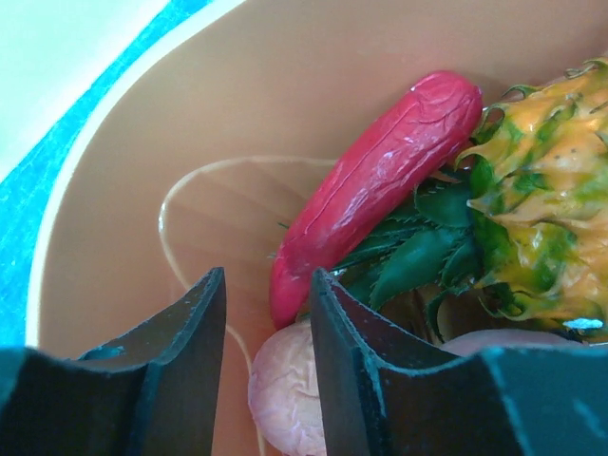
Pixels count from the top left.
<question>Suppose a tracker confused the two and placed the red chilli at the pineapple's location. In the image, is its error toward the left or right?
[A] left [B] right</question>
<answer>B</answer>
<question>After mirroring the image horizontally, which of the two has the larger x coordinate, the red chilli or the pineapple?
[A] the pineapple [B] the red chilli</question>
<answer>B</answer>
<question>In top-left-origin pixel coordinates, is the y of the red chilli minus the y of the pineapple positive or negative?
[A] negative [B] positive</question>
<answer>A</answer>
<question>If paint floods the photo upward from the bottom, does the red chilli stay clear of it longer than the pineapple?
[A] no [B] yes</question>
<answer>B</answer>
